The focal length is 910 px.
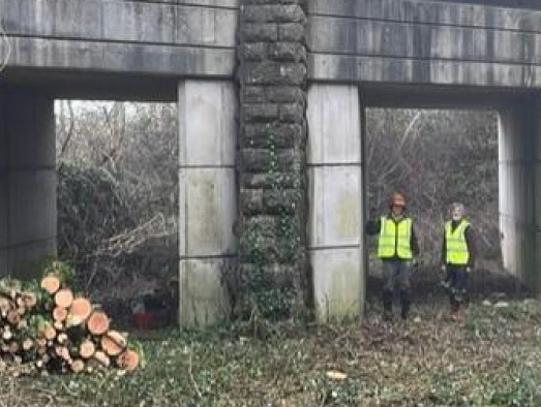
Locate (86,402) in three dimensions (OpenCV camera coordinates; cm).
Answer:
(-159, 171, 787)

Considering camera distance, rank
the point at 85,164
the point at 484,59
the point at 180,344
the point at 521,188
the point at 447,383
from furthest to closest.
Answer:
1. the point at 85,164
2. the point at 521,188
3. the point at 484,59
4. the point at 180,344
5. the point at 447,383

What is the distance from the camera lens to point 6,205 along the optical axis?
13.5 m

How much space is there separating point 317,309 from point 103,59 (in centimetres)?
406

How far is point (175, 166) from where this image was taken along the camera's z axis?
22.3 m

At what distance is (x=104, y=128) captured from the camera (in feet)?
77.1

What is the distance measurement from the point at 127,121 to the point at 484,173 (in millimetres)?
9244

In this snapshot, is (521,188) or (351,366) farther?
(521,188)

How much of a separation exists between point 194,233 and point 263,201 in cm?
92

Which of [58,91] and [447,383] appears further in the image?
[58,91]

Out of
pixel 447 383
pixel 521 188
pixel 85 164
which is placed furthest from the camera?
pixel 85 164

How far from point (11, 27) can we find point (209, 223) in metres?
3.34

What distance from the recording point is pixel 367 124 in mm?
22939

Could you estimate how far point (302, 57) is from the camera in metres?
11.2

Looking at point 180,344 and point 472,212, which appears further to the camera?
point 472,212

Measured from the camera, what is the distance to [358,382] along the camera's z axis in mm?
8460

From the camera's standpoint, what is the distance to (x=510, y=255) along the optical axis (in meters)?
16.0

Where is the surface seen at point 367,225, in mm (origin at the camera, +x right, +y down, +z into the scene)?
(1408, 315, 13358)

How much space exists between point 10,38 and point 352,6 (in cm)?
439

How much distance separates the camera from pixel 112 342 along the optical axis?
9478mm

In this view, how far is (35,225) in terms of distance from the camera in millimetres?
14830

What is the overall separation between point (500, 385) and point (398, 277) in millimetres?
4840

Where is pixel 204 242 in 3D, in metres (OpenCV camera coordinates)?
(-0.82, 0.47, 11.16)
